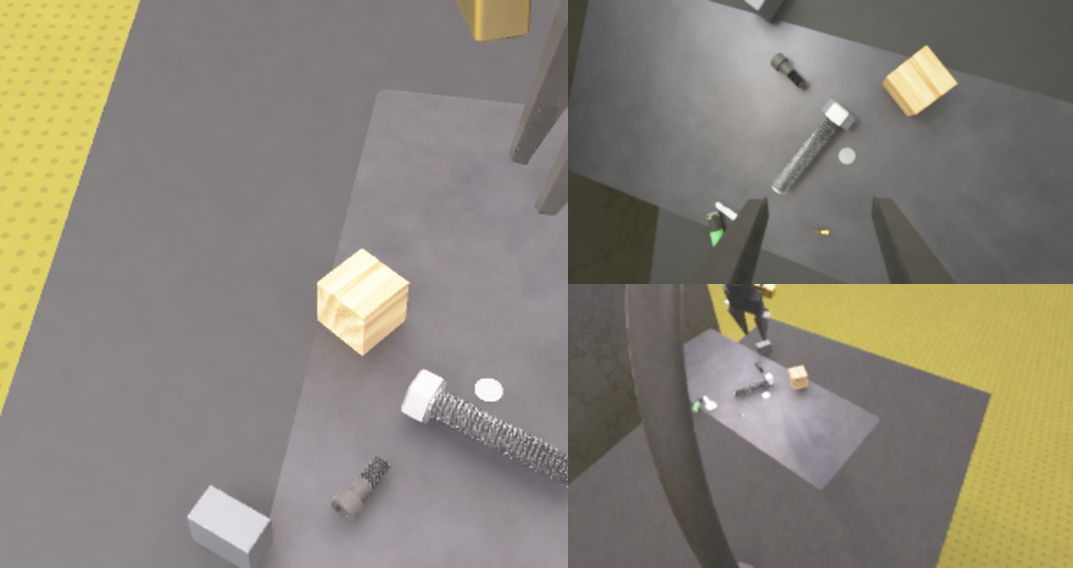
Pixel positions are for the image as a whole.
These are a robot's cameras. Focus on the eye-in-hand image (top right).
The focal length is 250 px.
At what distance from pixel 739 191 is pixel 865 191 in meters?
0.155

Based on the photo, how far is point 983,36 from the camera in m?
0.259

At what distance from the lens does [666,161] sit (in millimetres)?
325

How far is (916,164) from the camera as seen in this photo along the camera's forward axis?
277 millimetres

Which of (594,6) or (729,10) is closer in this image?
(729,10)

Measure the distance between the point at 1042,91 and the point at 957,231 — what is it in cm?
16.9

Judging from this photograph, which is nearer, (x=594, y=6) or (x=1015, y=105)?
(x=1015, y=105)

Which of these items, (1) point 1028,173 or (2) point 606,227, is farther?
(2) point 606,227

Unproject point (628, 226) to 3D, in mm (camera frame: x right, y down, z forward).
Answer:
(-485, 212, 631)

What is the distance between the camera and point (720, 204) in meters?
0.314

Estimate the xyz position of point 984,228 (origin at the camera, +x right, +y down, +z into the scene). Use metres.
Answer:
(0.178, 0.095, 0.271)

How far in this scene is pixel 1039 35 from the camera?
25.1 centimetres

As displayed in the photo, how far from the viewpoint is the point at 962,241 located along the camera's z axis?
276mm

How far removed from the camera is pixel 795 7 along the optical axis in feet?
0.940

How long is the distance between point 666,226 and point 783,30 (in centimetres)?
29.4

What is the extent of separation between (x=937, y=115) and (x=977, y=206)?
10.8 cm

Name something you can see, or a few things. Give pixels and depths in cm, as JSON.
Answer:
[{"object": "cube", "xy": [918, 82], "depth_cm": 22.9}, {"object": "bolt", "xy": [812, 145], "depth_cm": 27.2}, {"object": "battery", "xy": [715, 227], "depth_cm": 30.6}, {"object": "coin", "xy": [846, 155], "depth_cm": 28.6}]

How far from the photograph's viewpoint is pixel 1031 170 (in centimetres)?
26.0
